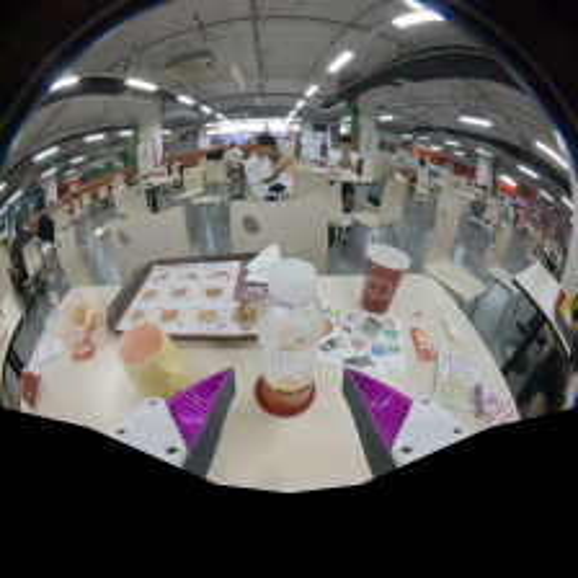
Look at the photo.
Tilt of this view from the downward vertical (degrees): 53°
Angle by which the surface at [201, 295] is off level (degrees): 0°
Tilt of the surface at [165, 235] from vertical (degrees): 13°
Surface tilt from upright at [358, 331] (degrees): 88°
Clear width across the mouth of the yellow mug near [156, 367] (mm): 76 mm
